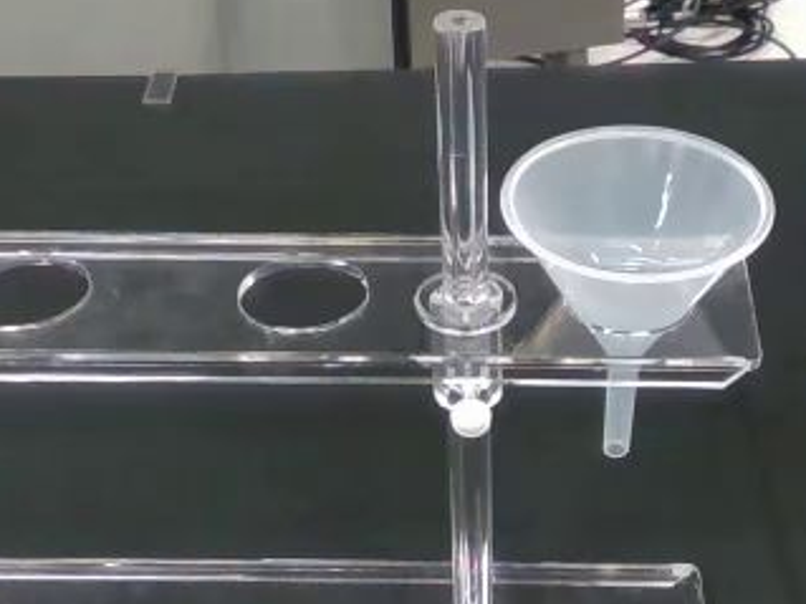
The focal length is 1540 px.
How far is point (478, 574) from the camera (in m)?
0.614
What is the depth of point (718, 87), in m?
1.042
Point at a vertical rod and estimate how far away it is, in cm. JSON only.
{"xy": [461, 29], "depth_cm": 47.1}
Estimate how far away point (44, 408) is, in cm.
77.7
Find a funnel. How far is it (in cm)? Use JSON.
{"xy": [635, 218], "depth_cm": 53.6}
